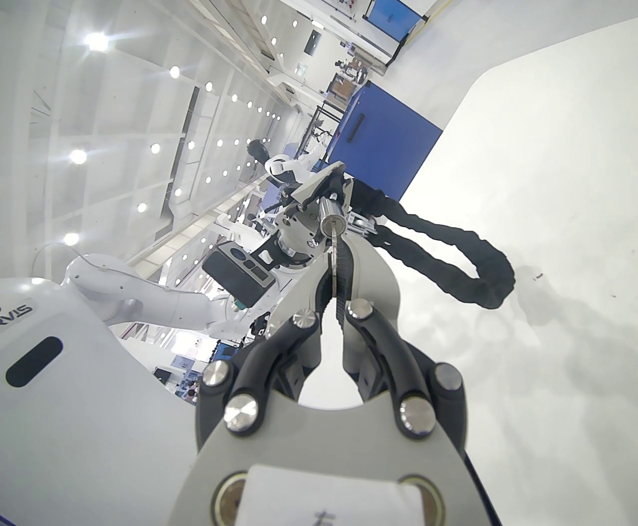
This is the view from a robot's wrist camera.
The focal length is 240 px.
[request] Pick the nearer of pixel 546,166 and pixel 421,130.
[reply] pixel 546,166
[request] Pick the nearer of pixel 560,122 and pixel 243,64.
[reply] pixel 560,122
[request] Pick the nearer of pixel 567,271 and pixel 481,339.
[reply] pixel 567,271
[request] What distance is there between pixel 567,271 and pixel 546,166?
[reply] 170 millimeters
